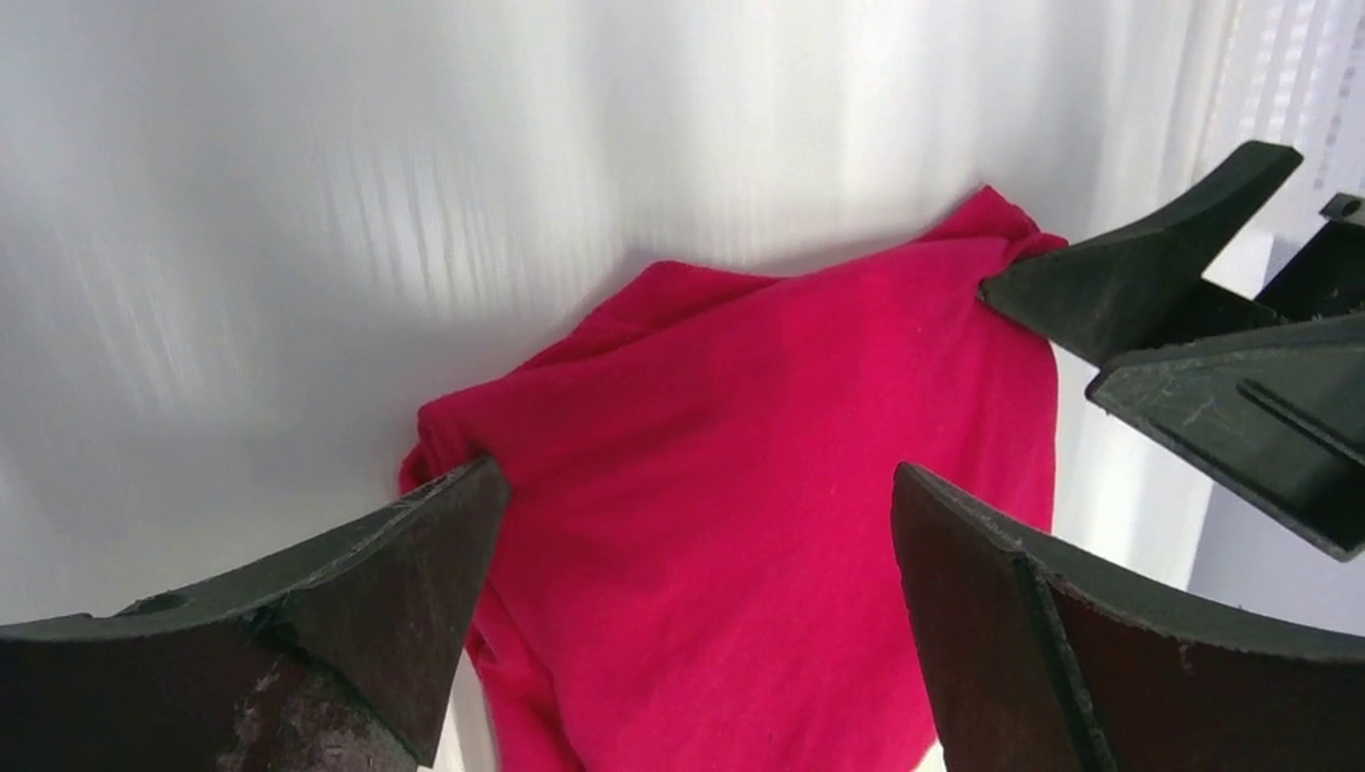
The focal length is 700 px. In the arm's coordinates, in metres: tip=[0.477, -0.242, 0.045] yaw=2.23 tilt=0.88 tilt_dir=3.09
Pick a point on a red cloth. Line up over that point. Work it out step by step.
Red cloth: at (694, 644)
Where the gripper would land: (630, 445)
Gap right in the image ≈ 0.017 m
Gap up in the image ≈ -0.059 m
Image right, in the arm's axes = (cos(yaw), sin(yaw)) = (cos(2.23), sin(2.23)) = (-0.612, 0.790)
Image up, in the arm's axes = (-sin(yaw), cos(yaw)) = (-0.790, -0.612)
Move = gap right × image right + gap up × image up = 0.017 × (-0.612, 0.790) + (-0.059) × (-0.790, -0.612) = (0.036, 0.050) m
New position = tip + move = (0.477, -0.242) + (0.036, 0.050) = (0.513, -0.192) m
Length of the move = √(0.036² + 0.050²) = 0.062 m
Lined up to begin with (within 0.02 m)? 0.062 ≥ 0.02, so no
